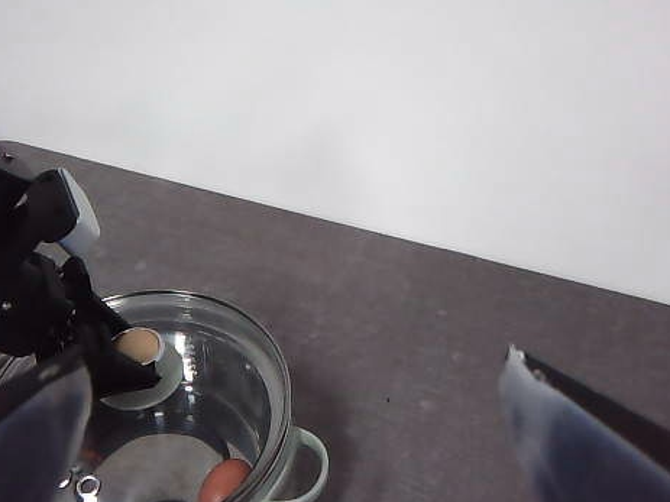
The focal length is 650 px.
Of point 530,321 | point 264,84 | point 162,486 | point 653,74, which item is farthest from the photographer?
point 264,84

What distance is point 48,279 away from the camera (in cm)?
41.5

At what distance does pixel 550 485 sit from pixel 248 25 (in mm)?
809

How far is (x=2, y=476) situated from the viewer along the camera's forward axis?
0.301 feet

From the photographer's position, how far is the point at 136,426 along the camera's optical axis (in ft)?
1.994

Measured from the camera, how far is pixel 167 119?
96.2cm

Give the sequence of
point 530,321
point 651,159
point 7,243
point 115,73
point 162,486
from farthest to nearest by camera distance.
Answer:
1. point 115,73
2. point 530,321
3. point 651,159
4. point 162,486
5. point 7,243

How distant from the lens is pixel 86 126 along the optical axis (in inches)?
40.18

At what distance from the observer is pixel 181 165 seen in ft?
3.294

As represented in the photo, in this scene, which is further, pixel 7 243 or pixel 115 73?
pixel 115 73

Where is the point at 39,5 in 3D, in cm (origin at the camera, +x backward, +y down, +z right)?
(-91.7, -35.6, -42.6)

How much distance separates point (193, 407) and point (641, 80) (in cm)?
57.8

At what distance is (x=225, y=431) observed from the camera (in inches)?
23.67

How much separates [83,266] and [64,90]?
2.136 ft

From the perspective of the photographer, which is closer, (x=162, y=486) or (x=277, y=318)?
(x=162, y=486)

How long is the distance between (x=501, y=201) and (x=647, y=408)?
0.294m

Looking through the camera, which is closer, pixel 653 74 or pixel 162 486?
pixel 162 486

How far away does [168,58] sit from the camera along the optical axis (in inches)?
35.48

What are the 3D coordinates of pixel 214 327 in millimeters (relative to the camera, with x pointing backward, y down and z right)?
(-592, 70, -110)

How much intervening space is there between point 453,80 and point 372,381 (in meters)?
0.369

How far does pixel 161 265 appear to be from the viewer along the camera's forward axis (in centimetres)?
85.6

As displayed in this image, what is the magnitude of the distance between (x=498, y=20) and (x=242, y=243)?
431 millimetres

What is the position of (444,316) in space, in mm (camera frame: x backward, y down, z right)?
(-815, 80, 135)
